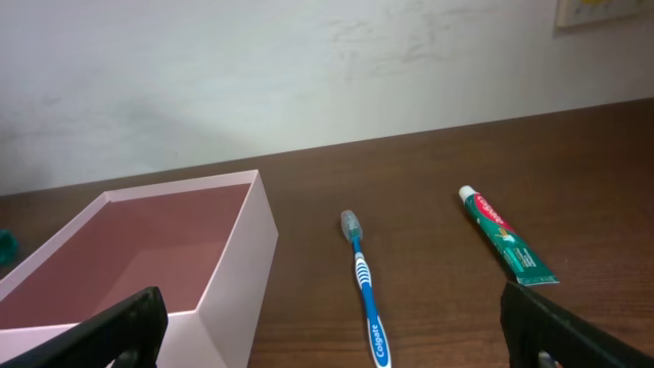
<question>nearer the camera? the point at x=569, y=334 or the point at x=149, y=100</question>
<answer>the point at x=569, y=334</answer>
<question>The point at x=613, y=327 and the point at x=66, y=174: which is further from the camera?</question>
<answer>the point at x=66, y=174</answer>
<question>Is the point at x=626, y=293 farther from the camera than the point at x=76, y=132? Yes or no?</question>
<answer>no</answer>
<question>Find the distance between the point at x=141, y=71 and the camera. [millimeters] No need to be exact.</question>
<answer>573 millimeters</answer>
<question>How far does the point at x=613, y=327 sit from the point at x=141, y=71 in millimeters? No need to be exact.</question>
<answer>693 millimeters</answer>
